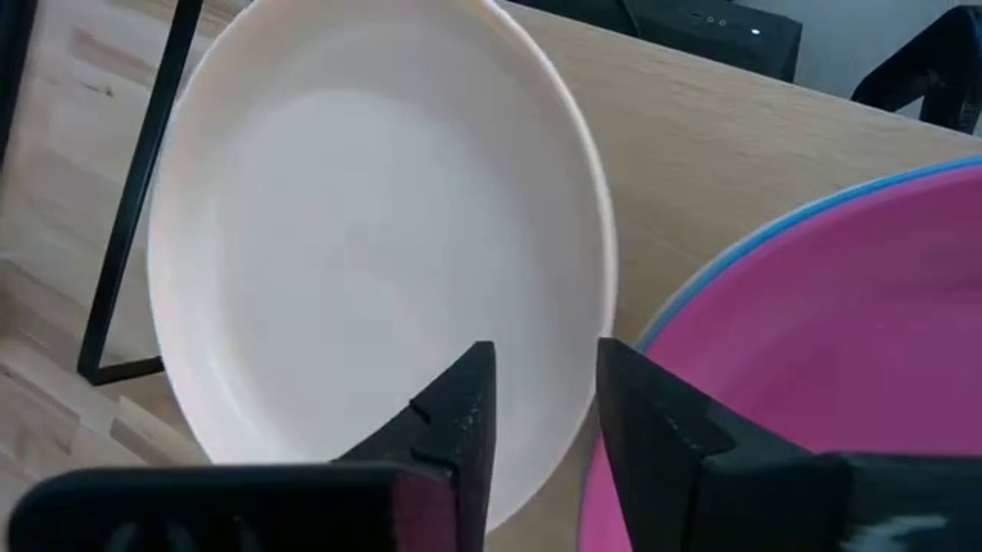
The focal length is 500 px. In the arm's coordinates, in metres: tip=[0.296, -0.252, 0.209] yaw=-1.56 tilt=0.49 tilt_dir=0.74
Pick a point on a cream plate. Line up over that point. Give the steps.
Cream plate: at (361, 230)
Going straight down, the gripper lands at: (582, 339)
Gap right in the picture ≈ -0.089 m
Gap up in the picture ≈ 0.036 m
Picture right, in the arm's axes = (cos(yaw), sin(yaw)) = (cos(-1.56), sin(-1.56)) = (0.011, -1.000)
Picture up, in the arm's axes = (-sin(yaw), cos(yaw)) = (1.000, 0.011)
Move = gap right × picture right + gap up × picture up = -0.089 × (0.011, -1.000) + 0.036 × (1.000, 0.011) = (0.035, 0.089) m
Target = tip + move = (0.296, -0.252) + (0.035, 0.089) = (0.331, -0.163) m
Length of the move = √(0.035² + 0.089²) = 0.096 m
Lined up to begin with (within 0.02 m)? 0.096 ≥ 0.02, so no
